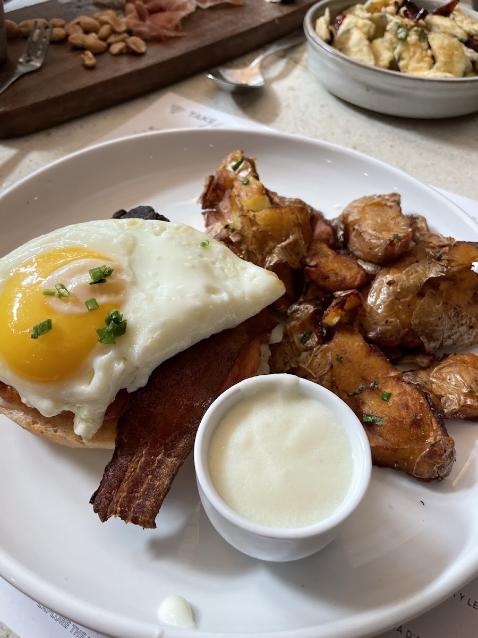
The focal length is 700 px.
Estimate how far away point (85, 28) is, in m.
0.513
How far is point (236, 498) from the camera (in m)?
0.227
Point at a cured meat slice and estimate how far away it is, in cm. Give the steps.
Position in the image: (172, 418)
Edges: (101, 520), (265, 309)
Size in the image = sqrt((265 - 101)**2 + (520 - 309)**2) = 267 px
Real size ~ 10.1 cm
Depth = focal length * real size / size in the image = 700 * 10.1 / 267 = 26.5 cm
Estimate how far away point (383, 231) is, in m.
0.307
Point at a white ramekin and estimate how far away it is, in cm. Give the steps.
Position in the image: (271, 535)
Edges: (265, 559), (297, 377)
Size in the image = sqrt((297 - 265)**2 + (559 - 377)**2) = 185 px
Real size ~ 6.1 cm
Depth = focal length * real size / size in the image = 700 * 6.1 / 185 = 23.1 cm
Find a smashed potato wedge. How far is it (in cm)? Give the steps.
Position in the image: (384, 406)
Edges: (327, 344), (446, 475)
Size in the image = sqrt((446 - 327)**2 + (475 - 344)**2) = 177 px
Real size ~ 6.8 cm
Depth = focal length * real size / size in the image = 700 * 6.8 / 177 = 26.9 cm
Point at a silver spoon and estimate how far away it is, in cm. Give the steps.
Position in the image: (253, 69)
Edges: (219, 85), (304, 35)
Size in the image = sqrt((304 - 219)**2 + (85 - 35)**2) = 99 px
Real size ~ 7.1 cm
Depth = focal length * real size / size in the image = 700 * 7.1 / 99 = 50.2 cm
